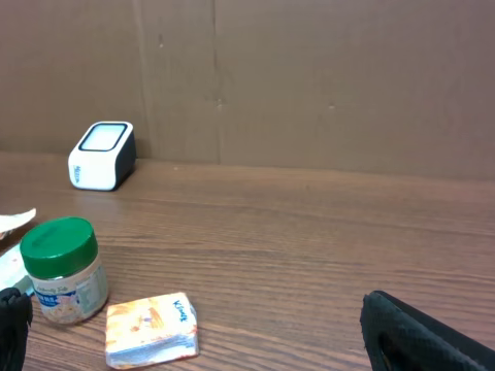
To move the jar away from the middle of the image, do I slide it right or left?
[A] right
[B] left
[B] left
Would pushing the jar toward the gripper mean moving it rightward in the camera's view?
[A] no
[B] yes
[B] yes
